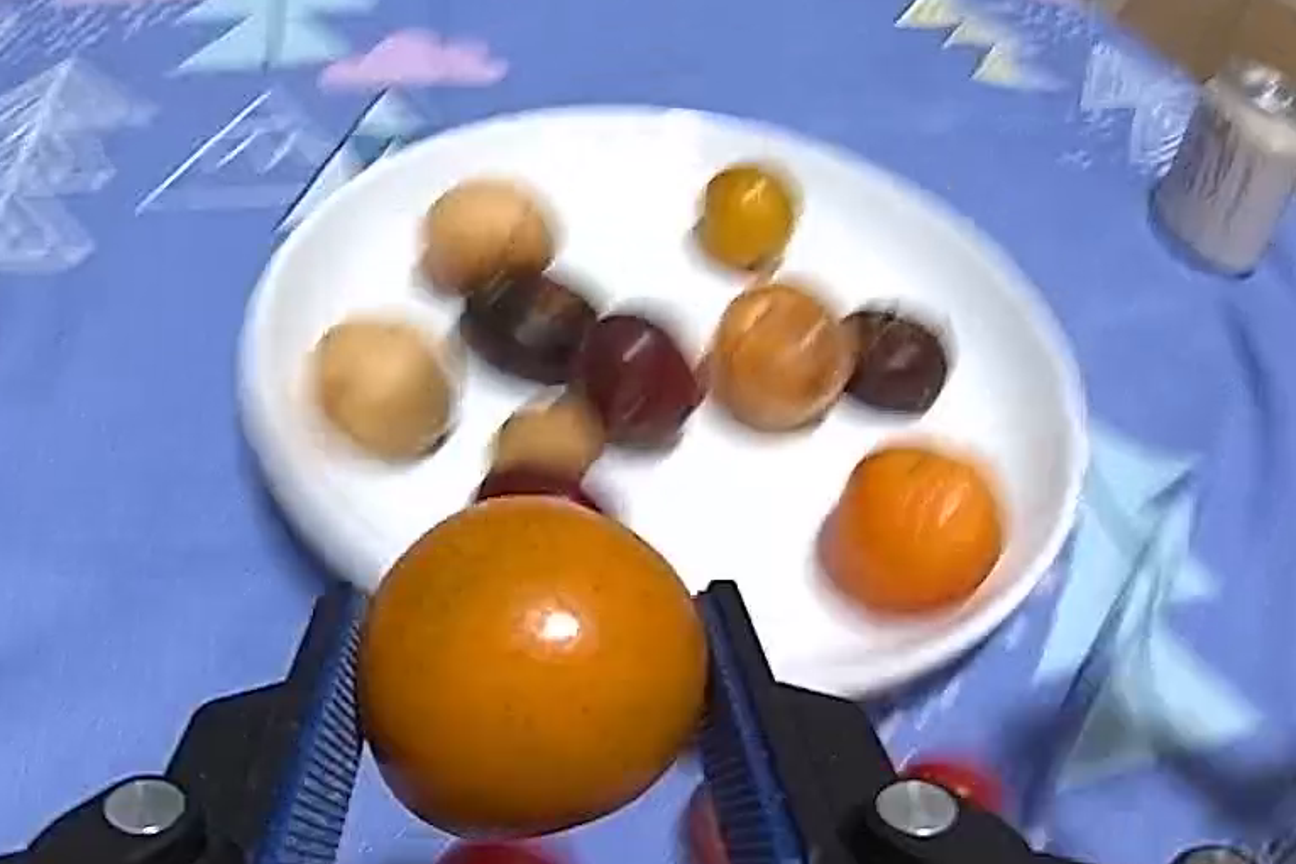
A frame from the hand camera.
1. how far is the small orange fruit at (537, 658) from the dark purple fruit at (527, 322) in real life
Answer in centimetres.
They're about 22.3 centimetres apart.
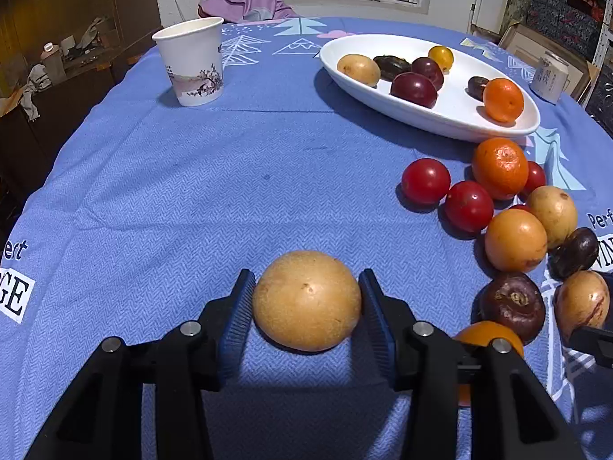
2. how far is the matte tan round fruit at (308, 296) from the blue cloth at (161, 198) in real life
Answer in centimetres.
They're about 12.5 centimetres apart.
